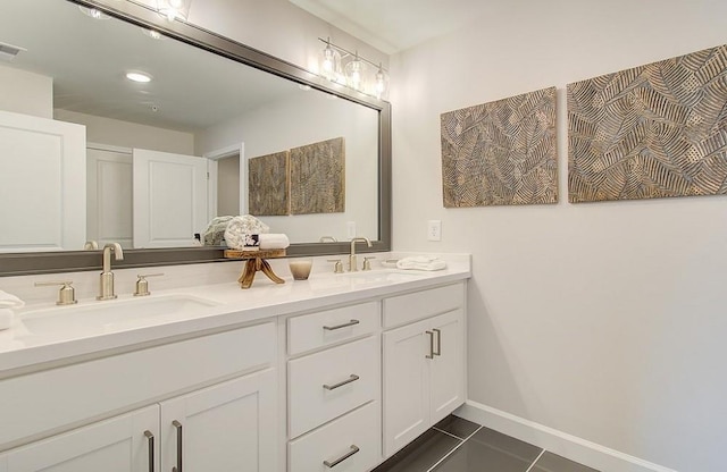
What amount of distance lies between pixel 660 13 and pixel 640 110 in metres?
0.39

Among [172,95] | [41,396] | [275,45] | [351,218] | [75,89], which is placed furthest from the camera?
[351,218]

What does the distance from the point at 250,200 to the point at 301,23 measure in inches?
38.4

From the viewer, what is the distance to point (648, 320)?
156cm

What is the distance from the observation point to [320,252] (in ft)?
6.91

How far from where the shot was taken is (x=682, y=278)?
148 centimetres

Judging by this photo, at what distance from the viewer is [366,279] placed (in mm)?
1819

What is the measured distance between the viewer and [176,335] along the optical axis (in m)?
0.97

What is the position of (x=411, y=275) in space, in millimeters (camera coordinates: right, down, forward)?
(253, 205, 1968)

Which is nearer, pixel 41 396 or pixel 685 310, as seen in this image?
pixel 41 396

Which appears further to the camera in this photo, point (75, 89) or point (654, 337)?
point (654, 337)

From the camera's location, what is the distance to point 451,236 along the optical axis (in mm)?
2184

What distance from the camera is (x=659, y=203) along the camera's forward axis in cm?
152

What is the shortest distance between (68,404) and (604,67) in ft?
7.19

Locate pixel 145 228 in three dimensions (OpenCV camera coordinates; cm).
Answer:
(-84, -3, 144)

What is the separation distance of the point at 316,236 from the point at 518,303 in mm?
1136

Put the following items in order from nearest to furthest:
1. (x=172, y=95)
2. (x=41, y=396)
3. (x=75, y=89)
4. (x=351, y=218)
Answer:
1. (x=41, y=396)
2. (x=75, y=89)
3. (x=172, y=95)
4. (x=351, y=218)

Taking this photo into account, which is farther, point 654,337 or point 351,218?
point 351,218

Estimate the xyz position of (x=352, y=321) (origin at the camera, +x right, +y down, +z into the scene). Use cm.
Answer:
(-4, 33, 143)

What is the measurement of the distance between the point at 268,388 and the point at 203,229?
2.57ft

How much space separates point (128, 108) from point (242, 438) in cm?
124

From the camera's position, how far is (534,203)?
6.08 feet

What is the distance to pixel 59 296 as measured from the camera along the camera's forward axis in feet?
3.93
